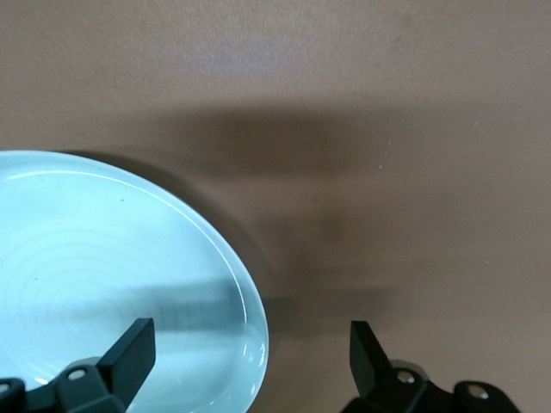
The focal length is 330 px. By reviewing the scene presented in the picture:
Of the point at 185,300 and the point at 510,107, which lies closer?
the point at 510,107

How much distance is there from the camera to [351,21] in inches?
5.08

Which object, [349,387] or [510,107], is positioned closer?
[510,107]

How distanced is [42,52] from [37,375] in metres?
0.17

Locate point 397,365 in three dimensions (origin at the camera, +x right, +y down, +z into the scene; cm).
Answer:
(6.3, 8.3, 17.4)

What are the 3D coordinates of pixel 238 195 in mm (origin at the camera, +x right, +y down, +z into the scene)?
(-18, -6, 153)

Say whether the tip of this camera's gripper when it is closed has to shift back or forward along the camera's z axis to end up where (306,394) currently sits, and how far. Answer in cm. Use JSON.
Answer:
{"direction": "forward", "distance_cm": 3.2}

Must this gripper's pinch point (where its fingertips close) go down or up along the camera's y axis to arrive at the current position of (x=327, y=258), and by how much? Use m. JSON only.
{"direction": "up", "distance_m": 0.035}

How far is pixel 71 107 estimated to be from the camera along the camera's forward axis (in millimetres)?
139

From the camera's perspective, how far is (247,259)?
0.16m

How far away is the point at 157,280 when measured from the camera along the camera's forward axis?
166 mm

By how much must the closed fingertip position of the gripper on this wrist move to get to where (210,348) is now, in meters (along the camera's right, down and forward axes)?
(-0.026, 0.016, 0.016)

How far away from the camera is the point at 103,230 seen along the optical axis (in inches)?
6.16

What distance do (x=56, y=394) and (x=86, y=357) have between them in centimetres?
9.7

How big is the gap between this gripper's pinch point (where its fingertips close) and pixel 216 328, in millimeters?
25

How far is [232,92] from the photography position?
138 mm

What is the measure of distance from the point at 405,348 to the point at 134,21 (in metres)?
0.20

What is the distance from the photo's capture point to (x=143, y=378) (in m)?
0.14

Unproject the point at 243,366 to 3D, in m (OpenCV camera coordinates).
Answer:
(-0.019, 0.087, 0.182)

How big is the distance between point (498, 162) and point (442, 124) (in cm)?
3.3

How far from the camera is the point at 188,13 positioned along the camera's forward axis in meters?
0.13

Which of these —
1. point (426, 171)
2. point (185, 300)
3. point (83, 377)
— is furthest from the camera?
point (185, 300)

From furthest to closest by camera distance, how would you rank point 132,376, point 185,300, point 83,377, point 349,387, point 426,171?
1. point 349,387
2. point 185,300
3. point 426,171
4. point 132,376
5. point 83,377

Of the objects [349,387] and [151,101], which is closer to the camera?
[151,101]

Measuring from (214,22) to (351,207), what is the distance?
0.10 m

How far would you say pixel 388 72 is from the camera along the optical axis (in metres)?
0.14
